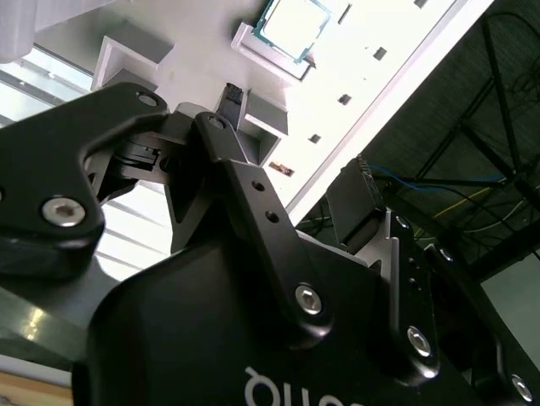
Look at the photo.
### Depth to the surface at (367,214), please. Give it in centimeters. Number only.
13

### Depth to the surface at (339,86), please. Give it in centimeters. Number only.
26

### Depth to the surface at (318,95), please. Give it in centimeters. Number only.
25

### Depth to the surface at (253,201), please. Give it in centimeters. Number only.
9

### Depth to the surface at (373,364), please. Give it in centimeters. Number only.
7

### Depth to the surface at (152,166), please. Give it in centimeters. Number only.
10

